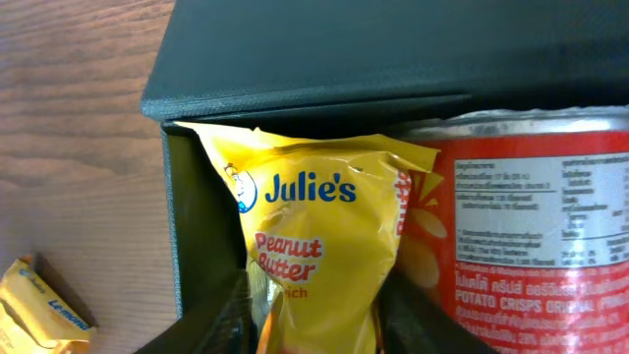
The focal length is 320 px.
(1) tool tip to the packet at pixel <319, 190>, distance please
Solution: 3.8 cm
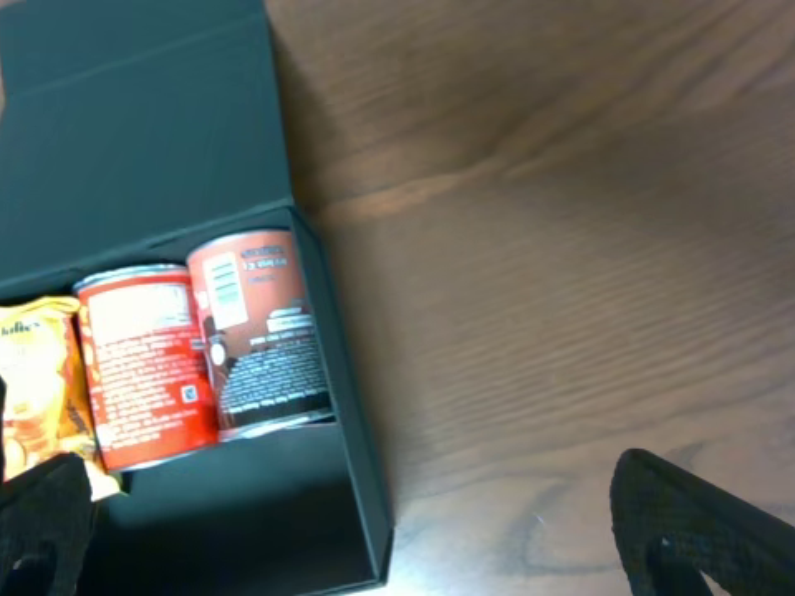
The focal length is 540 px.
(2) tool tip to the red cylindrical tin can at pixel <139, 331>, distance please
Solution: 21.1 cm
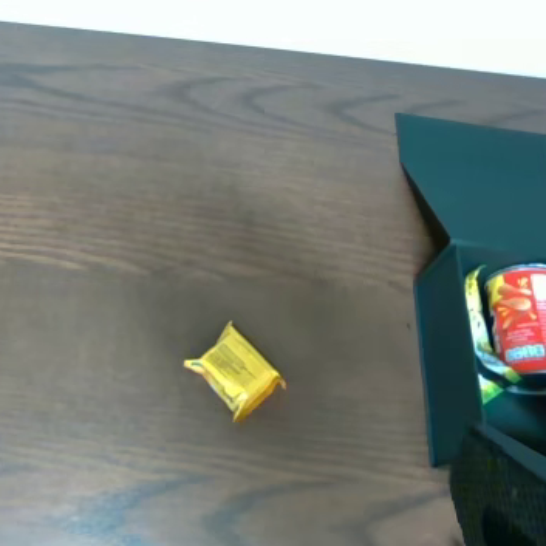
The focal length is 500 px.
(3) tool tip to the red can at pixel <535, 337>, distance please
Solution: 42.5 cm
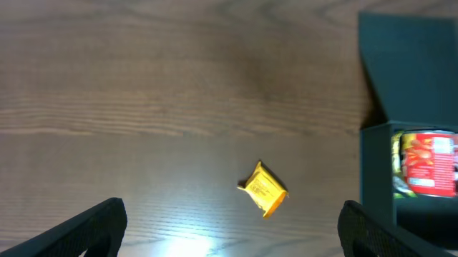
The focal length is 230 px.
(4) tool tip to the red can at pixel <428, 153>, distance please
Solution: 40.7 cm
